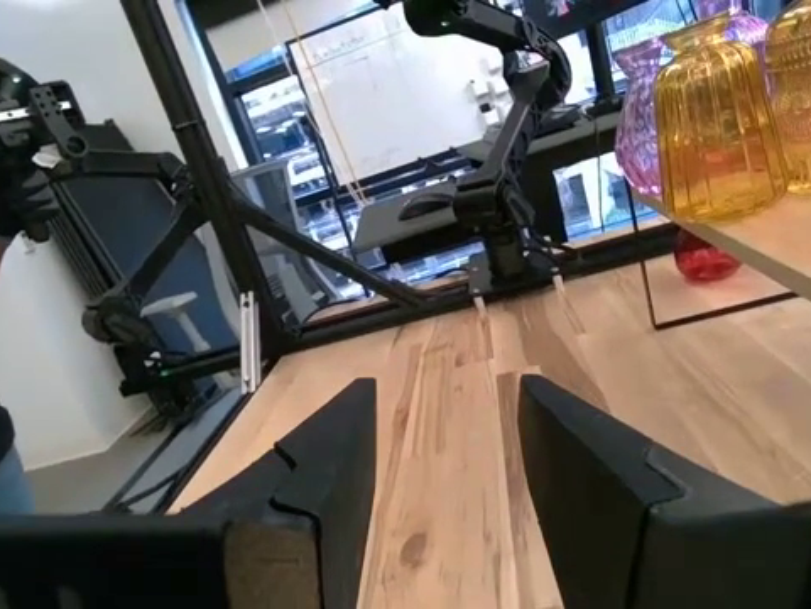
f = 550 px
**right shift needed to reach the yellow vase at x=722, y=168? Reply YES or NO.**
YES.

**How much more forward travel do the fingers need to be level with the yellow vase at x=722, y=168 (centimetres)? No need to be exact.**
21

